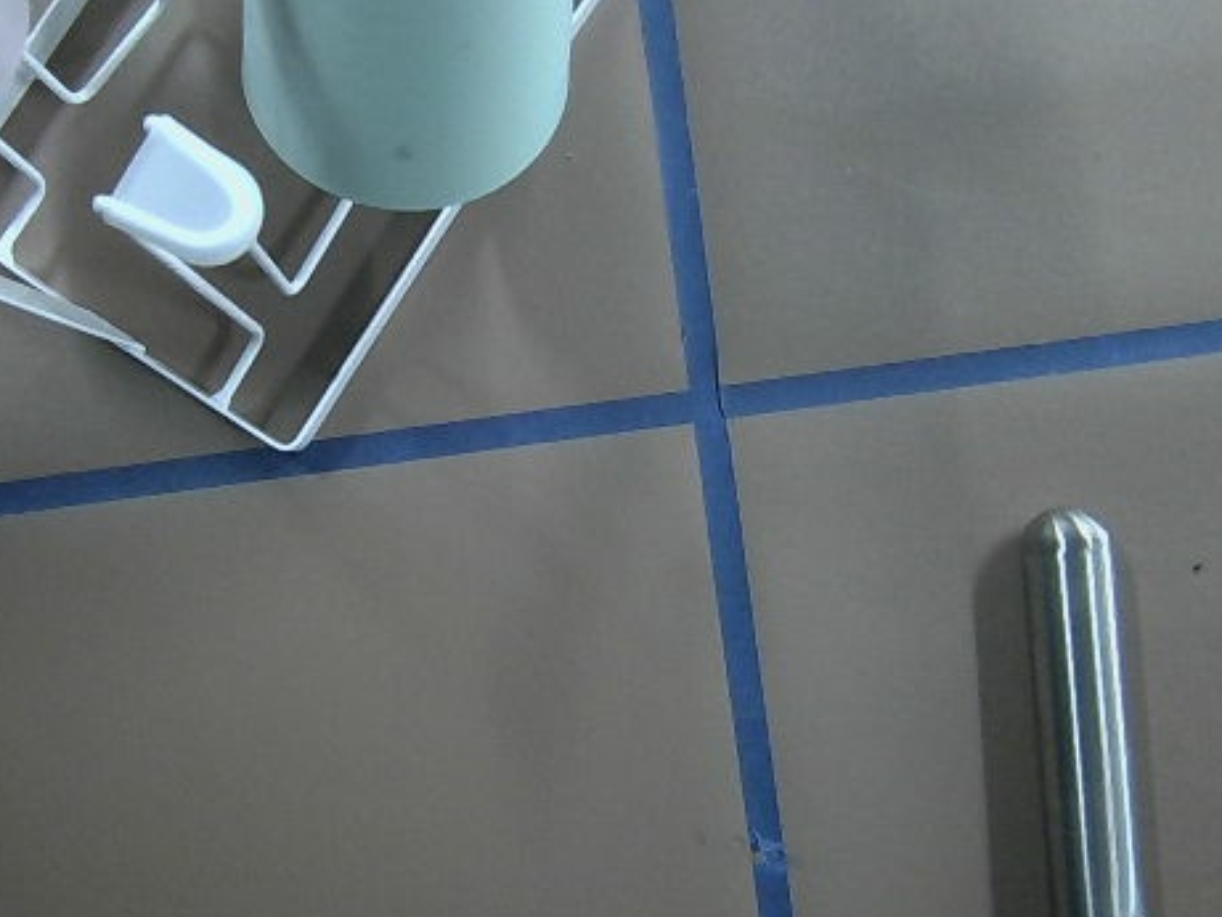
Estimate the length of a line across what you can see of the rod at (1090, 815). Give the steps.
Actual size ≈ 2.6 cm
Edges: (1047, 819), (1139, 812)
Size in the image = √((1139 - 1047)² + (819 - 812)²) = 92 px
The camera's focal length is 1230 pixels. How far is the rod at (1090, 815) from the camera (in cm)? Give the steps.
Depth = focal length · actual size / size in the image = 1230 · 2.6 / 92 = 34.8 cm
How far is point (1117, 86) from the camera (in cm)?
36.4
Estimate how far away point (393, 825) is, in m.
0.367
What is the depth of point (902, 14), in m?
0.365
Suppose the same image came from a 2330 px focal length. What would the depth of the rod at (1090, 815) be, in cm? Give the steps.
Depth = focal length · actual size / size in the image = 2330 · 2.6 / 92 = 65.8 cm
